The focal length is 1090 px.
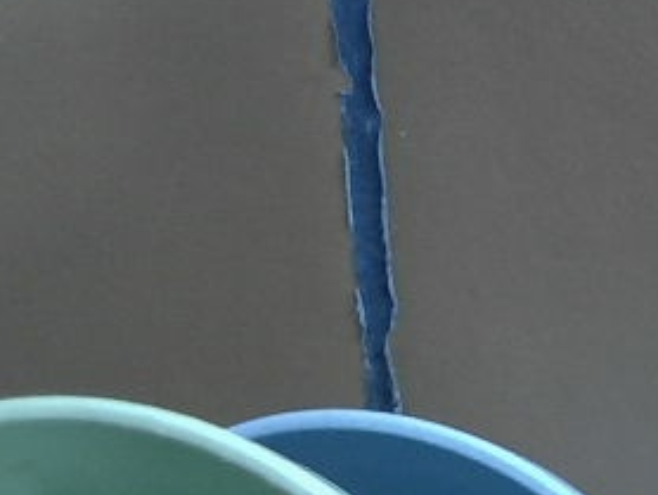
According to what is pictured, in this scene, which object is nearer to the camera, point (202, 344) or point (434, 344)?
point (434, 344)

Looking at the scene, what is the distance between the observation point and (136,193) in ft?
0.89

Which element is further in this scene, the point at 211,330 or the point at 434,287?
the point at 211,330

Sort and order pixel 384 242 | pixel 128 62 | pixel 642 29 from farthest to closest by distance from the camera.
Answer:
pixel 128 62
pixel 384 242
pixel 642 29

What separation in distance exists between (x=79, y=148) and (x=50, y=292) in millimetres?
36

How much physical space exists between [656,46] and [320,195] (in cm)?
8.1

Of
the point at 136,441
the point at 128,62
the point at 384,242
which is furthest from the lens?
the point at 128,62

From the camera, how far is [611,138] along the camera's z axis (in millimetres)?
223

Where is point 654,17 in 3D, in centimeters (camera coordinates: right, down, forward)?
(6.7, -4.7, 22.1)

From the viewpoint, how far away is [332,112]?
9.83 inches

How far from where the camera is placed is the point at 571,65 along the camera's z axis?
227 millimetres

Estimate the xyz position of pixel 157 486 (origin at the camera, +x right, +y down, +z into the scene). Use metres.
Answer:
(-0.028, 0.040, 0.186)

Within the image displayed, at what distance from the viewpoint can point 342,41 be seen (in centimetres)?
25.0

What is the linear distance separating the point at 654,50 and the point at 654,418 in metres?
0.07

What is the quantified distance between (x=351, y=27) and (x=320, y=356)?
7.4 cm

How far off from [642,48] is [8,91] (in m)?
0.16

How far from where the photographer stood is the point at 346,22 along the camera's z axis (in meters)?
0.25

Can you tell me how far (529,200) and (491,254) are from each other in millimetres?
14

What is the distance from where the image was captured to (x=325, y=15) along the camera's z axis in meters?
0.25

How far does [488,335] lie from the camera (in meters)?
0.23

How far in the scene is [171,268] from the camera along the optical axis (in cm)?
26.5

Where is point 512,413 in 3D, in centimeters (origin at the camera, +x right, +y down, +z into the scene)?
(3.9, 3.5, 22.9)
